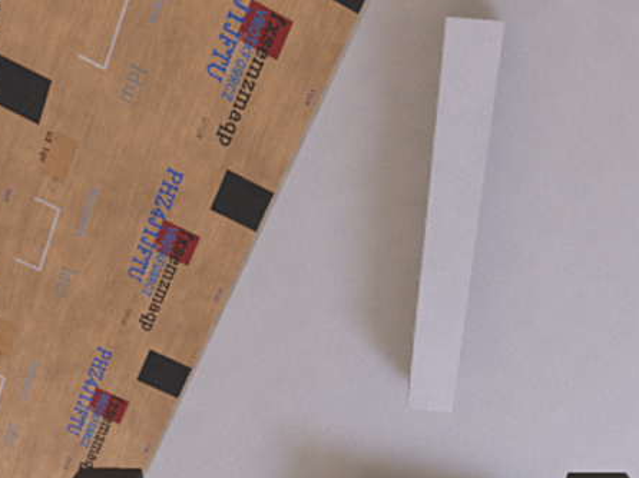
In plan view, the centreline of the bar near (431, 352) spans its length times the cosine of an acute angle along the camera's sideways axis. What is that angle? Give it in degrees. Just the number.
88
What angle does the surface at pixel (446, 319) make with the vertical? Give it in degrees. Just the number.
90
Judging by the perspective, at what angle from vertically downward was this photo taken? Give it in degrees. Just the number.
22
